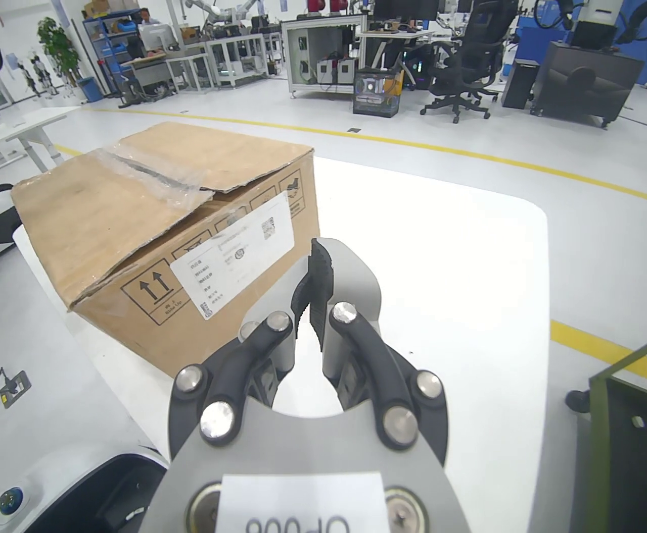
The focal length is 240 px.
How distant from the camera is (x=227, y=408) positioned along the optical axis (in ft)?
0.201

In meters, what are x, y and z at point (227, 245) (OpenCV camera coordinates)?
(-0.072, -0.014, 0.211)

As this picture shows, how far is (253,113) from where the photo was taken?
3.074m

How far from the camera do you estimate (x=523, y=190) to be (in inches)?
59.58

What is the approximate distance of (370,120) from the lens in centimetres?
258.2

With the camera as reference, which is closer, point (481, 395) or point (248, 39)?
point (481, 395)

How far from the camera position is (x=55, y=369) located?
0.935 metres

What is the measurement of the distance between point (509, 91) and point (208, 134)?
3.918 m

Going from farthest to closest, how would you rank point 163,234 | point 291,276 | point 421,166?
point 421,166 > point 163,234 > point 291,276

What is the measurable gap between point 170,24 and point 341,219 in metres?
6.573

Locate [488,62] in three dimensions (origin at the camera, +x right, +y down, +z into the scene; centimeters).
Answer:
(179.0, -199.4, 216.3)

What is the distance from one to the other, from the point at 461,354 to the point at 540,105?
12.462 ft

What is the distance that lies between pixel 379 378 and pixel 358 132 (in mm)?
2671

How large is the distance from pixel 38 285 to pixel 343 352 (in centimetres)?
193.7

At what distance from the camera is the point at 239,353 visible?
7.7 centimetres

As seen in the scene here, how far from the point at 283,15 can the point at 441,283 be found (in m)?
6.589

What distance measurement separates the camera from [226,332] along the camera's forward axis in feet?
0.843

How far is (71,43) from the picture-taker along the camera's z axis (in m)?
4.050

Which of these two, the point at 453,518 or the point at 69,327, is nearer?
the point at 453,518

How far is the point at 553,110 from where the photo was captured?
239.0 cm

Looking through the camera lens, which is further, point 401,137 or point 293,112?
point 293,112

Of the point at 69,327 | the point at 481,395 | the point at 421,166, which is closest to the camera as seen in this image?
the point at 481,395

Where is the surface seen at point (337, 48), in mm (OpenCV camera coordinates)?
(405, -2979, 3181)
